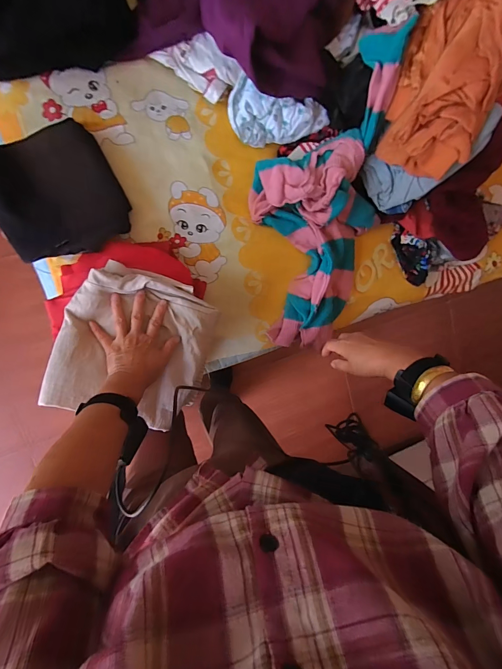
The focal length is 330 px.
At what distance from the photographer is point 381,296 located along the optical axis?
870mm

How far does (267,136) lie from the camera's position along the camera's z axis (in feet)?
2.23

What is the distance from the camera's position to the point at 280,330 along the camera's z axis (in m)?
0.78

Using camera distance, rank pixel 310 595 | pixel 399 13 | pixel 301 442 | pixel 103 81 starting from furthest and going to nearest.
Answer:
pixel 301 442 > pixel 103 81 > pixel 399 13 > pixel 310 595

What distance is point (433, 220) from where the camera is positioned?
771 millimetres

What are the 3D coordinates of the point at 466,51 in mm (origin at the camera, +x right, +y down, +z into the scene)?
(349, -457, 539)

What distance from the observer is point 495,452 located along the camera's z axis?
0.30 meters

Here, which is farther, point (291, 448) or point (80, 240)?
point (291, 448)

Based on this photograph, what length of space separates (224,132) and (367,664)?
79.1 cm

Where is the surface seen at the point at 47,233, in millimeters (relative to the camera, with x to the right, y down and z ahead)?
(-353, -175, 577)

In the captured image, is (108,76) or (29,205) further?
(108,76)

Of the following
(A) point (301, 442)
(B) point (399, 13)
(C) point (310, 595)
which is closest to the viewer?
(C) point (310, 595)

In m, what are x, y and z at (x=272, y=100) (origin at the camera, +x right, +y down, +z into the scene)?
(0.041, -0.446, 0.634)

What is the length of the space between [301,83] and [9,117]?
1.716ft

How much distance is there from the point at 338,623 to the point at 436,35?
0.82 metres

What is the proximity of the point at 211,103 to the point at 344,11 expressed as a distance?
29.4 centimetres

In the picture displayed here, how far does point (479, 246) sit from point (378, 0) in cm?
52.5

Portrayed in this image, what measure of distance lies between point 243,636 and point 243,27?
709 millimetres

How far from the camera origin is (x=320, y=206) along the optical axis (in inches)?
27.18

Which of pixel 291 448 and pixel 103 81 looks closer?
pixel 103 81

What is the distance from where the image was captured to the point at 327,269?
0.73 m

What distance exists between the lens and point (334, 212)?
702 mm

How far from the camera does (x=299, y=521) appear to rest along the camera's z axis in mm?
228
